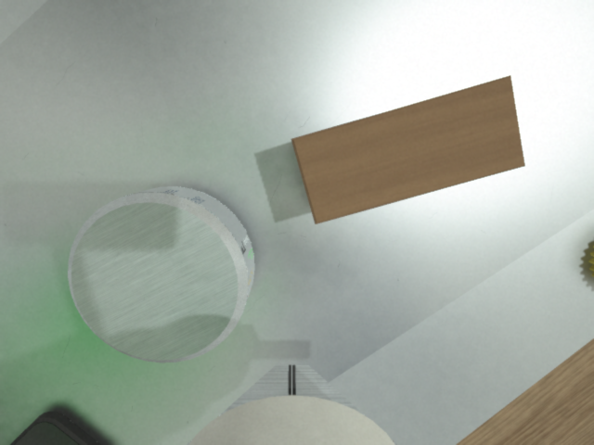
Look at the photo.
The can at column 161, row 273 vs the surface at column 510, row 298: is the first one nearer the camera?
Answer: Yes
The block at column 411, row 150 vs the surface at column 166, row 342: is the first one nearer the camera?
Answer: Yes
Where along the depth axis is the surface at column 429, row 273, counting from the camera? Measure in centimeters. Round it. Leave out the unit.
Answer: 20
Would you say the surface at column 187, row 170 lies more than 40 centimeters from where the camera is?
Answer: No
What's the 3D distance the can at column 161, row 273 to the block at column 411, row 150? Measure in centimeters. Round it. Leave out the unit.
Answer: 12
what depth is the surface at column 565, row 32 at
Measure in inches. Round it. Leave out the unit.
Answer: 7
